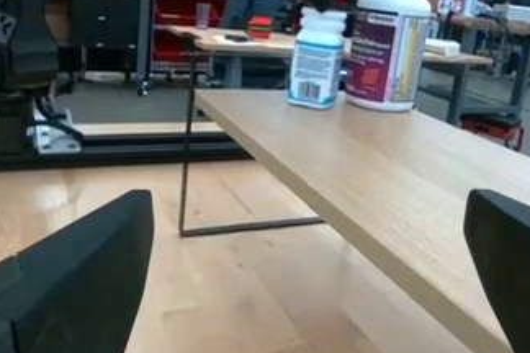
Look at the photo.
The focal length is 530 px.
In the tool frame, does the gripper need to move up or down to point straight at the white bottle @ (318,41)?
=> Move down.
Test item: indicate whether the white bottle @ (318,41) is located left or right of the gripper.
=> Right for the white bottle @ (318,41).
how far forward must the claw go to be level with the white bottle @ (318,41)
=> The white bottle @ (318,41) is 13.0 inches ahead.
